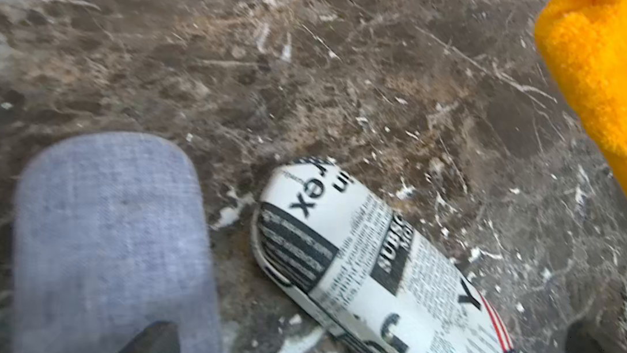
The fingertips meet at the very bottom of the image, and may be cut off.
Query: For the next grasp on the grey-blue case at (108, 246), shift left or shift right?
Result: left
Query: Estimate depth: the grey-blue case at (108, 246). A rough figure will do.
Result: 5 inches
